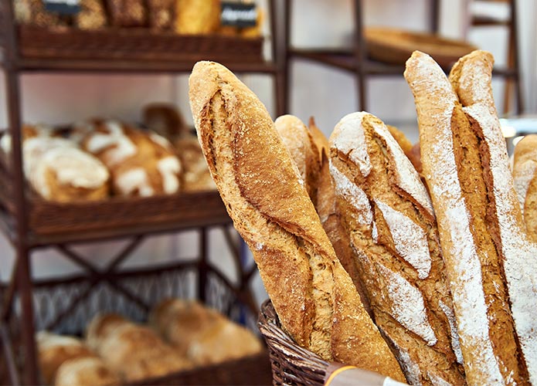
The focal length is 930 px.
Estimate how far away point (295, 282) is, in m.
0.893
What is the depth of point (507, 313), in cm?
91.8
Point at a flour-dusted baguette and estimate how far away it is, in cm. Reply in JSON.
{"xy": [282, 224], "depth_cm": 89.3}
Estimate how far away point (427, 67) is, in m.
0.940
